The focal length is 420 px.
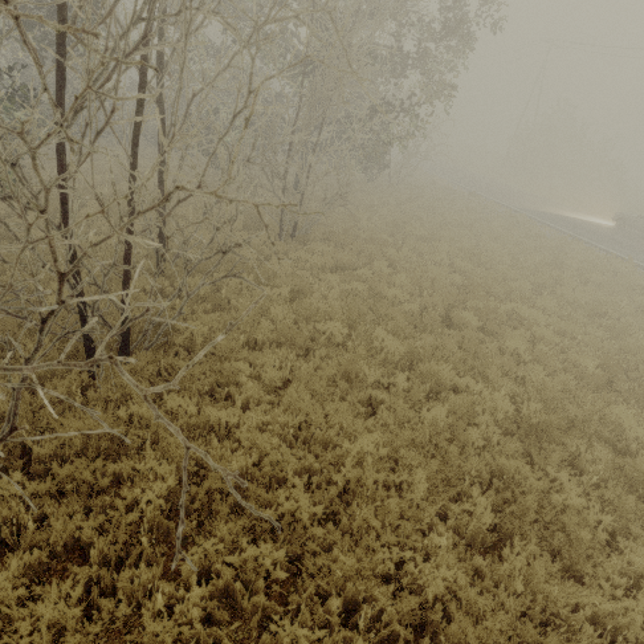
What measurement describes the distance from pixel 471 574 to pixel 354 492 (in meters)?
1.48

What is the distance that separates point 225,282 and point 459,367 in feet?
17.9

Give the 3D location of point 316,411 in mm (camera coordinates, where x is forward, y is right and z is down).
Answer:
(5851, -85, 1264)

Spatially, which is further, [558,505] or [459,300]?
[459,300]

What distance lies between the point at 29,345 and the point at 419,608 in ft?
19.4

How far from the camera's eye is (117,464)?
4911mm

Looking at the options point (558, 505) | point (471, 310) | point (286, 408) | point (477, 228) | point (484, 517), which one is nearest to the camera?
point (484, 517)

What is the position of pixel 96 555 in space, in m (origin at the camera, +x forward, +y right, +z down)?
(3.89, -2.16, 2.25)

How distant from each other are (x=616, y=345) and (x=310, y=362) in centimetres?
765

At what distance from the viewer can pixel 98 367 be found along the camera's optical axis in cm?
620

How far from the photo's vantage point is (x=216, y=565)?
3918mm

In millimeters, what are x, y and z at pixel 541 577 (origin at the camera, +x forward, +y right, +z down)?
(4127, 2197, 2565)

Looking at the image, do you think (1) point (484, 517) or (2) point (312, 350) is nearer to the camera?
(1) point (484, 517)

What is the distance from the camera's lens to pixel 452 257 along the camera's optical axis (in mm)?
14769

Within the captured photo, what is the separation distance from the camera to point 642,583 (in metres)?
4.29

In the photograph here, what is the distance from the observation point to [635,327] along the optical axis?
1123cm

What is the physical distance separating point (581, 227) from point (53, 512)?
27.1 meters

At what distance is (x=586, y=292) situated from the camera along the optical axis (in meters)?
13.3

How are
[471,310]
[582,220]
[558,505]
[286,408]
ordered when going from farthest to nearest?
[582,220]
[471,310]
[286,408]
[558,505]

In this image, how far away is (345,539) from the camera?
4.37 meters

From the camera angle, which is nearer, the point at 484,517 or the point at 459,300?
the point at 484,517

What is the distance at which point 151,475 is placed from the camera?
428cm

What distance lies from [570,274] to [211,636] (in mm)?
15370
